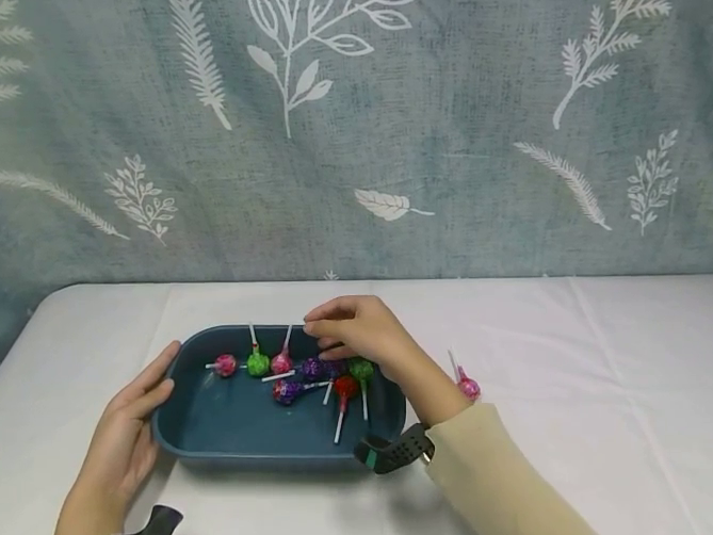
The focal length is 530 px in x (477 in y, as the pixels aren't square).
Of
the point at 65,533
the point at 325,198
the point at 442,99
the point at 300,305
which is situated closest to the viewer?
the point at 65,533

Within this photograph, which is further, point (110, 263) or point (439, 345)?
point (110, 263)

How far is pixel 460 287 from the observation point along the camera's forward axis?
73.7 cm

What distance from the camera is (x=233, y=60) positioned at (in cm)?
48.7

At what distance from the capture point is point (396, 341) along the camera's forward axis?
0.47 meters

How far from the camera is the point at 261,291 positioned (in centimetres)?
75.2

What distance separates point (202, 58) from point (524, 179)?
1.285ft

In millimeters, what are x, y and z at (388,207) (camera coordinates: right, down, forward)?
(38, -81, 632)

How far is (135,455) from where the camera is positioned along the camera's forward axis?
1.665 ft

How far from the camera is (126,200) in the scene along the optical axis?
0.64 metres

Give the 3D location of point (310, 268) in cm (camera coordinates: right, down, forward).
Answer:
(-6.4, 0.1, 74.0)

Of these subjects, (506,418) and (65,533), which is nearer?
(65,533)

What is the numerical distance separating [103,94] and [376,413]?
47.0 centimetres

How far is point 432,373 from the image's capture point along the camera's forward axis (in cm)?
45.0

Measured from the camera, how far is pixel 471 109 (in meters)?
0.55

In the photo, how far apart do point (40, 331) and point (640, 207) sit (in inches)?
30.74

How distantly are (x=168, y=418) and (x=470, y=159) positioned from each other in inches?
18.23

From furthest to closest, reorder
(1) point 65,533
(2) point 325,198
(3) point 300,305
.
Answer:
(3) point 300,305, (2) point 325,198, (1) point 65,533

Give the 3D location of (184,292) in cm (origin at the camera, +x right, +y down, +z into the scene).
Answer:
(-24.2, 3.8, 75.5)

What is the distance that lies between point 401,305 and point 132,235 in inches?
14.49

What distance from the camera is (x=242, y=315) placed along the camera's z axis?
0.71m

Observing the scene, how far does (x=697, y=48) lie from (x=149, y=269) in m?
0.72
